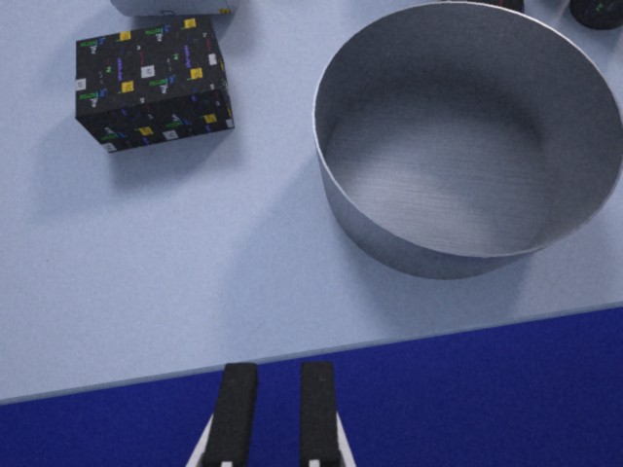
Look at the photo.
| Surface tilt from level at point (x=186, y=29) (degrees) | 0 |
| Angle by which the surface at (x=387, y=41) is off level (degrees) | 86 |
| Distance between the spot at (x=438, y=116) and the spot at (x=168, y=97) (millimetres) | 214 |
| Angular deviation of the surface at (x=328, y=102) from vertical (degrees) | 5 |
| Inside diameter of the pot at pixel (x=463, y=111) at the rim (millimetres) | 186 |
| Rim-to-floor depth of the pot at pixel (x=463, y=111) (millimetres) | 70 |
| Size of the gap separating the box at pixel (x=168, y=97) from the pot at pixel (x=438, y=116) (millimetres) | 77 |
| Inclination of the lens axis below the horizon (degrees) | 69 |
